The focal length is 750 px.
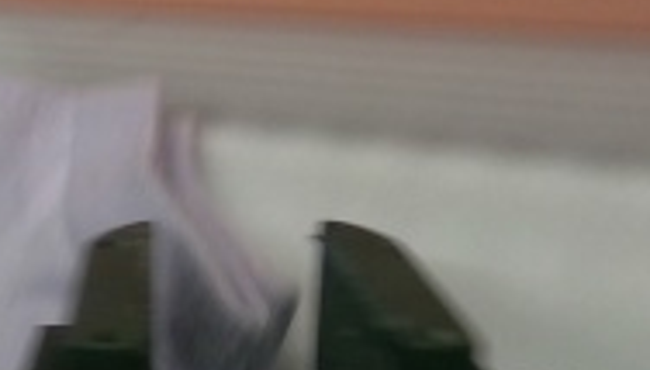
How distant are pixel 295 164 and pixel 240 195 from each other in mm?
12

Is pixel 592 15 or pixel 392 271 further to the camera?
pixel 592 15

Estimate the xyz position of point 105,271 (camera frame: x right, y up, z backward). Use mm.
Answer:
(-25, -10, -82)

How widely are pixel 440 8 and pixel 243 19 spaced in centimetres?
4.2

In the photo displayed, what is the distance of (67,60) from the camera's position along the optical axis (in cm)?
17.0

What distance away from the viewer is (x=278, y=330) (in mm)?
99

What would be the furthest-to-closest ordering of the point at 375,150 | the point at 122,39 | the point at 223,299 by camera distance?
the point at 122,39 > the point at 375,150 > the point at 223,299

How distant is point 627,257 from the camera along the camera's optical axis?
0.129 metres

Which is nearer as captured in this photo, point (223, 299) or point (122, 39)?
point (223, 299)

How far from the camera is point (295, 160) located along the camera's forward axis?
0.146 m

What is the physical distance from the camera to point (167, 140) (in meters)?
0.145

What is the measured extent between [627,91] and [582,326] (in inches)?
2.03

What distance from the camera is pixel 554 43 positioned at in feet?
0.528

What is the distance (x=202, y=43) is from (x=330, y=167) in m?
0.047

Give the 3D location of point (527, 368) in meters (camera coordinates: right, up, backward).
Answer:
(0.029, -0.027, -0.117)

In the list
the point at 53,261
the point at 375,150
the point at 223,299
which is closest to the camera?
the point at 223,299

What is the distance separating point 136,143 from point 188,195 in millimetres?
13

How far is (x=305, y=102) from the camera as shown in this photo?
0.511 feet

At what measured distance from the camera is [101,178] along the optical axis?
126 mm

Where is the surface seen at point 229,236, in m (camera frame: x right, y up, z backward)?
(-0.016, -0.009, -0.124)

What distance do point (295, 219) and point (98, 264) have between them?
2.28 inches

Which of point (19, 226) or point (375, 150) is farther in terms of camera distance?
point (375, 150)

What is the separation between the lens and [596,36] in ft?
0.521
